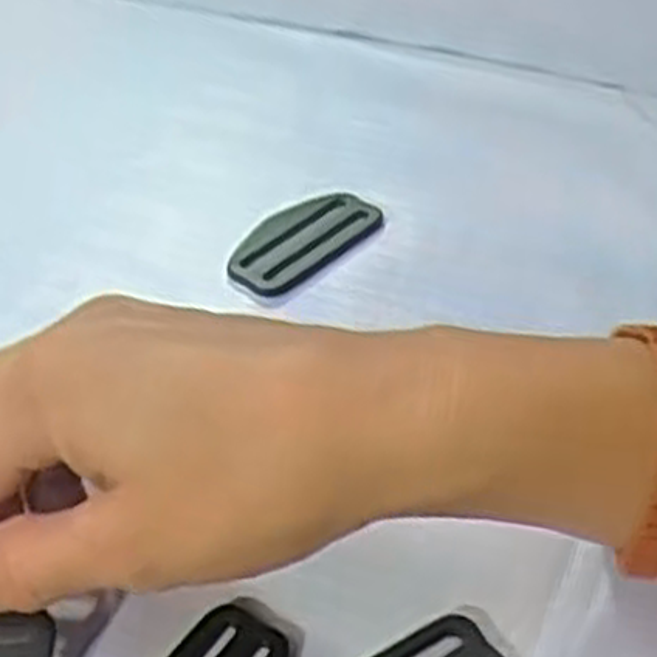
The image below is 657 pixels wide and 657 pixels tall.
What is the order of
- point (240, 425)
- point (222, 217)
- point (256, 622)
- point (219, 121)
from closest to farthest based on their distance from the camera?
point (240, 425) < point (256, 622) < point (222, 217) < point (219, 121)

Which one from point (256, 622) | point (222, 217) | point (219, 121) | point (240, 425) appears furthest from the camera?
point (219, 121)

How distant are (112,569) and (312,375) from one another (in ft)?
0.189

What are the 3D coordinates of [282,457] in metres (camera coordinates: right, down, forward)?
(-0.009, 0.025, 0.226)

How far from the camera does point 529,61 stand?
486mm

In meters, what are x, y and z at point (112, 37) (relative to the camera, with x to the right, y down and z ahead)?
(-0.091, -0.122, 0.504)

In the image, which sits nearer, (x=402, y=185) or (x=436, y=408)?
(x=436, y=408)

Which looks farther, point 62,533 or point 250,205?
point 250,205

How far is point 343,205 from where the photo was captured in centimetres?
41.1

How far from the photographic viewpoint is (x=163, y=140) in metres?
0.447

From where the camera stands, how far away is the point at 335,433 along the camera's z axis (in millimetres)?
226

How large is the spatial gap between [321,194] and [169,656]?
0.191 m

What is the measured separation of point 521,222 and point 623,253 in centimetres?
3.9

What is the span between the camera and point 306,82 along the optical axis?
479 mm

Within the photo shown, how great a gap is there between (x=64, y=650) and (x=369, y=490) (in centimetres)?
9.6

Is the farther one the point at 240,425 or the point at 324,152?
the point at 324,152

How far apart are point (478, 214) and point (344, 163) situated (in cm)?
5.7

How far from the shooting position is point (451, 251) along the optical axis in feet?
1.323

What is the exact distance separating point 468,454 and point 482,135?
238 millimetres

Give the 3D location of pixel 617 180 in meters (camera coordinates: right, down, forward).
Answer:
(0.106, -0.054, 0.434)

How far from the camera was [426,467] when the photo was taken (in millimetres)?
231

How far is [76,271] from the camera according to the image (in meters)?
0.378

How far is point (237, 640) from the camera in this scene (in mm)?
278
